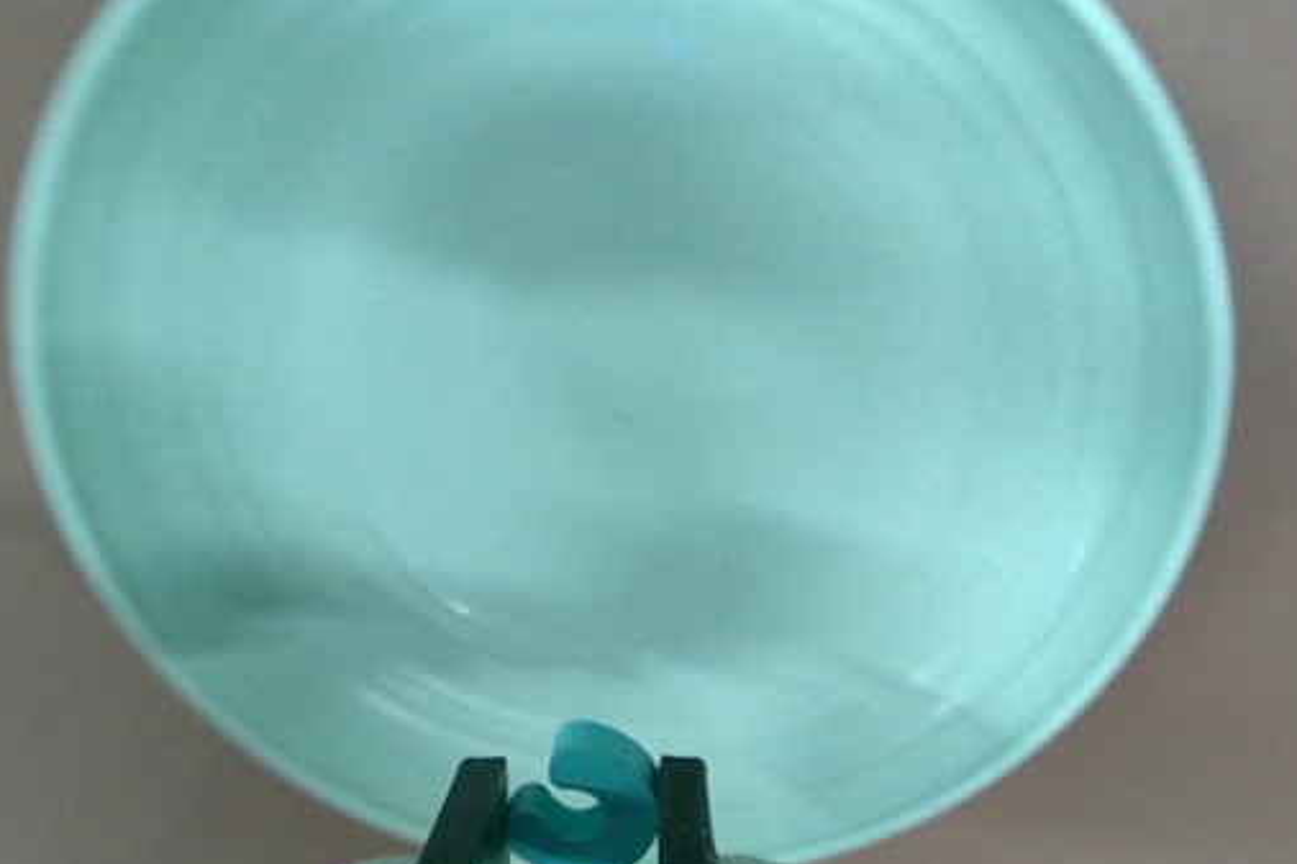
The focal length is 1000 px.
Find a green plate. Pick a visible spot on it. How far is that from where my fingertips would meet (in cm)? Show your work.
Where the fingertips would meet: at (578, 815), depth ≈ 16.4 cm
Green plate: at (621, 326), depth ≈ 17.7 cm
Forward = object depth - fingertip depth = 17.7 - 16.4 = 1.3 cm
Right of the fingertips ≈ 0.7 cm
Down from the fingertips ≈ -8.2 cm
Distance = √(forward² + right² + down²) = √(1.3² + 0.7² + (-8.2)²) = 8.3 cm
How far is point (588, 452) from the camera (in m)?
0.189
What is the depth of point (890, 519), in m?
0.191
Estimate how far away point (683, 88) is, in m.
0.158
